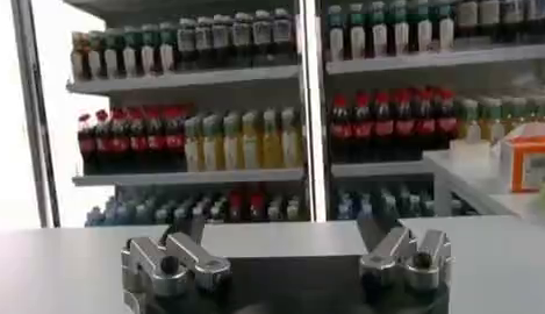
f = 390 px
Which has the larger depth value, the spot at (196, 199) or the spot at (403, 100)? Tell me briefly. That's the spot at (196, 199).
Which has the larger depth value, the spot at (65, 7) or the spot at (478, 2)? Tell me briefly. That's the spot at (65, 7).
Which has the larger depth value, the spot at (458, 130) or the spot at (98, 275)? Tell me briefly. That's the spot at (458, 130).
